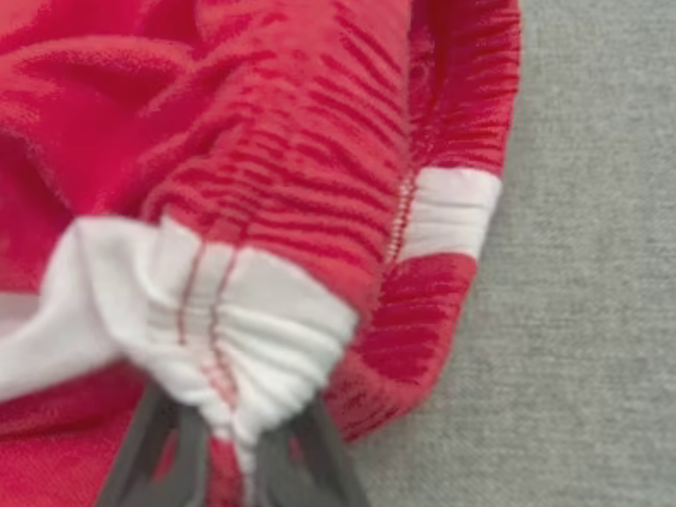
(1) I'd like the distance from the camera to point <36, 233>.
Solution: ~4.3 in
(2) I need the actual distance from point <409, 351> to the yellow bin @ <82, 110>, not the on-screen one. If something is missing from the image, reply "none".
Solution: none
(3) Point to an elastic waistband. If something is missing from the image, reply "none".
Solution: <228, 355>
